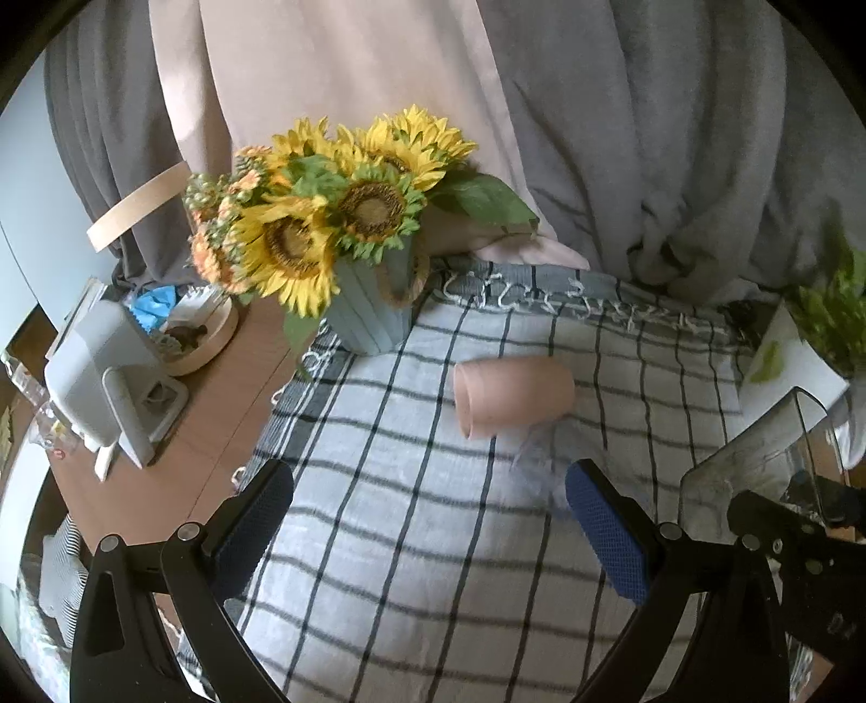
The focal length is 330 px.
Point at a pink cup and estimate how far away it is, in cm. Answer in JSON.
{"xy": [512, 391], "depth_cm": 28.2}
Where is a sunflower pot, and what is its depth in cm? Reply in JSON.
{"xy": [365, 318], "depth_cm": 34.9}
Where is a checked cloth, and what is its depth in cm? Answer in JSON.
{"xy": [413, 575], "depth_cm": 23.9}
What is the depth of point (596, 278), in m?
0.410
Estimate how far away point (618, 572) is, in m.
0.064
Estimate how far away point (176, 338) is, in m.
0.414
